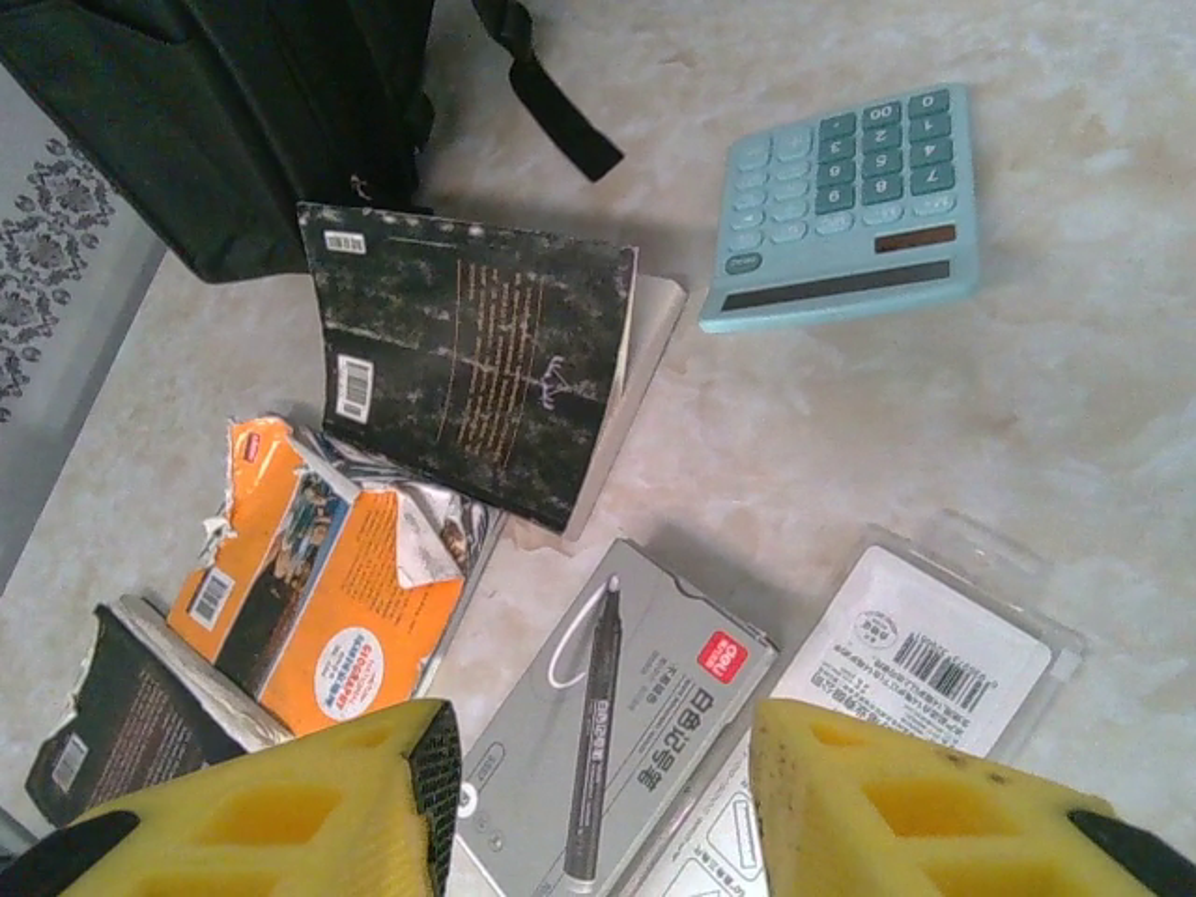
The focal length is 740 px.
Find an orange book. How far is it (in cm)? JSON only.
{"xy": [322, 597], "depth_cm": 43.1}
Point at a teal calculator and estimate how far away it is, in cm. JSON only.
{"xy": [849, 204], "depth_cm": 34.5}
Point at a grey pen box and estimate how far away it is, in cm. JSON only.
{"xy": [696, 662], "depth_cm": 29.1}
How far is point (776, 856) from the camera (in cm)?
8.1
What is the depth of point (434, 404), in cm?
43.0
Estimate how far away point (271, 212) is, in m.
0.416
